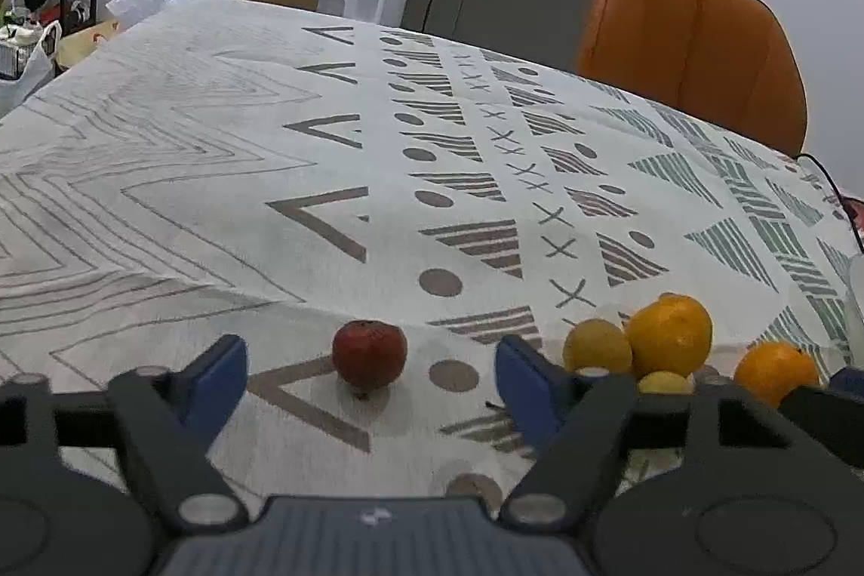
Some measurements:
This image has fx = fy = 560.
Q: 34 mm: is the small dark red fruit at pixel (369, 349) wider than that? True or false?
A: false
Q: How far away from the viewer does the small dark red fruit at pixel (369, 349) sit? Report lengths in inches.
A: 6.7 in
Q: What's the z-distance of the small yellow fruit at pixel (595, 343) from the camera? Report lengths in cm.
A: 19.2 cm
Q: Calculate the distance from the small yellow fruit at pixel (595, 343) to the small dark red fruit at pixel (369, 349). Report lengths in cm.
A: 8.6 cm
